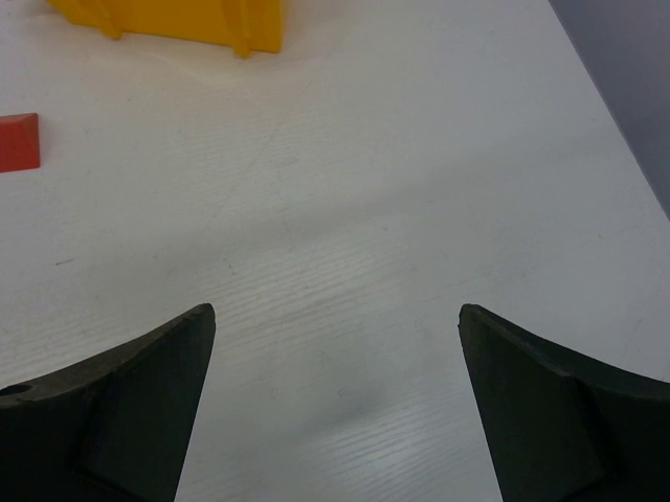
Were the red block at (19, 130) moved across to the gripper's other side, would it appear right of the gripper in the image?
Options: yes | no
yes
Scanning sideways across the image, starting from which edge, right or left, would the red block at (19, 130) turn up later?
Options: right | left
right
